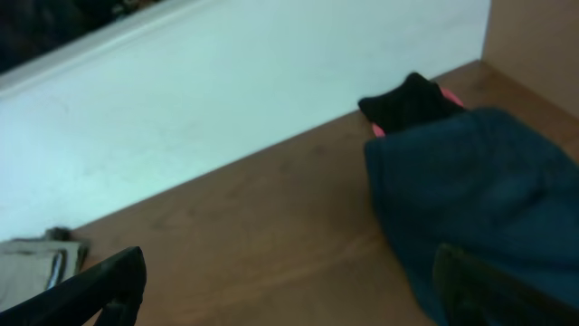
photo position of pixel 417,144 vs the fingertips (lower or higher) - higher
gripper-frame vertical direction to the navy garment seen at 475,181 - down
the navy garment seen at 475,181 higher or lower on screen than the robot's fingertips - higher
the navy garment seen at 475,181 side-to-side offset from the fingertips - right by 11.0 inches
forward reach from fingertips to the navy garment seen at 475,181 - 12.3 inches
